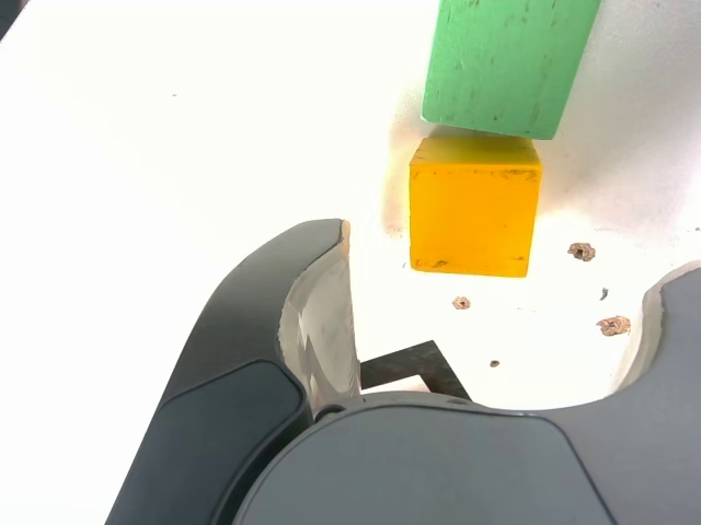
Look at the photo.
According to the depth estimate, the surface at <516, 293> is 191 millimetres from the camera.
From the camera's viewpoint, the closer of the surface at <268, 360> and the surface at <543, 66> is the surface at <268, 360>.
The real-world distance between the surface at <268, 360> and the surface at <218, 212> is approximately 158 millimetres.
